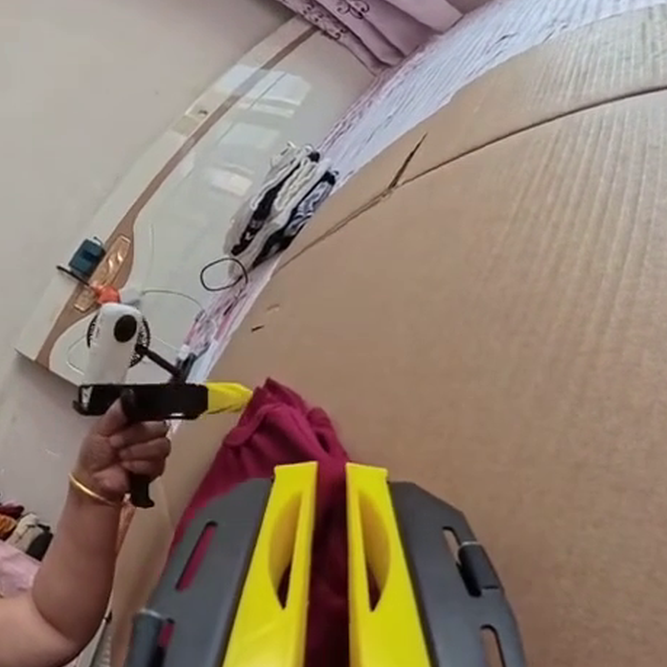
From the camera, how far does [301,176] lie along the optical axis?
1.589m

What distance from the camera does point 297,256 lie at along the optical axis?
118.8 centimetres

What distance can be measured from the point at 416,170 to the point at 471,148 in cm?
16.3

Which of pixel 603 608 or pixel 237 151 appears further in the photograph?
pixel 237 151

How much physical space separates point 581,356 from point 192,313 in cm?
201.5

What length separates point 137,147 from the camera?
2.226 metres

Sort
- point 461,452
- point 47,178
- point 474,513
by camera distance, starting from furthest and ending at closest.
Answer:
point 47,178 → point 461,452 → point 474,513

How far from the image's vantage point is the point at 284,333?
0.795m

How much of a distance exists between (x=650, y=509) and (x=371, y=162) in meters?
1.203

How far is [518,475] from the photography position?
0.202 meters

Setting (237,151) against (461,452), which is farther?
(237,151)

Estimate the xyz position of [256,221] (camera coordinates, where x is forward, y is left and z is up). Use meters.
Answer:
(1.601, 0.294, 0.450)

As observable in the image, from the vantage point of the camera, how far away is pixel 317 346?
0.593m

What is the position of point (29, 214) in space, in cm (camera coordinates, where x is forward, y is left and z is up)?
(197.2, 169.0, 82.1)

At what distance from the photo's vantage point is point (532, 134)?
18.58 inches

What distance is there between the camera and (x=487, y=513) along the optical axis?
7.83 inches

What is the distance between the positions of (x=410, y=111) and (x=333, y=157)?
2.007 ft

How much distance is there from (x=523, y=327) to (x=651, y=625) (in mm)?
209

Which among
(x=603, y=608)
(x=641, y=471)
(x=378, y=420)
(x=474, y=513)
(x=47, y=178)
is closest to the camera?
(x=603, y=608)

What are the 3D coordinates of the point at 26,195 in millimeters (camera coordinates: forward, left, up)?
(1977, 1723, 948)

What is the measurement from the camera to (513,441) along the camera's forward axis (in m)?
0.220

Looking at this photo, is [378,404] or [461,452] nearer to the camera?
[461,452]

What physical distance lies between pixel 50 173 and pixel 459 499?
8.981ft
